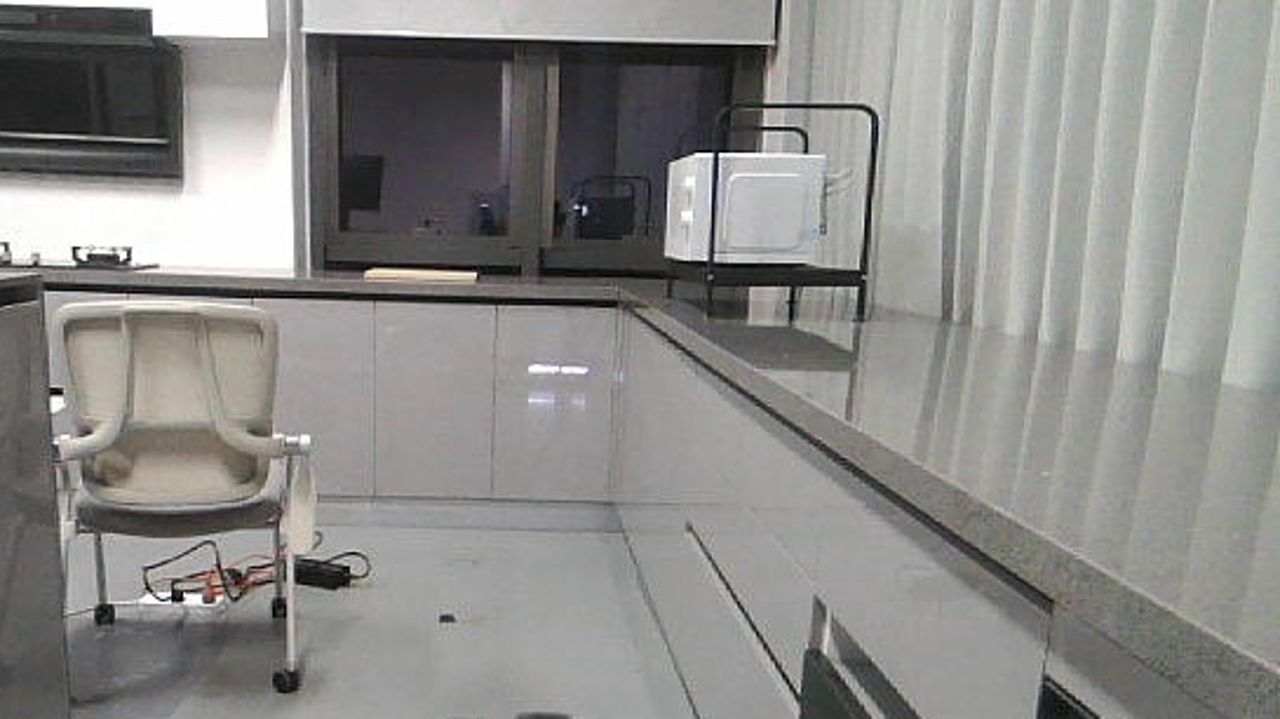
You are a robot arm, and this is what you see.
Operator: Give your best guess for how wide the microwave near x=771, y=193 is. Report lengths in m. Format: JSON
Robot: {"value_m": 0.23}
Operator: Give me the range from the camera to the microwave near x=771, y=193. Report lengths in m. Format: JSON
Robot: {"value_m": 2.61}
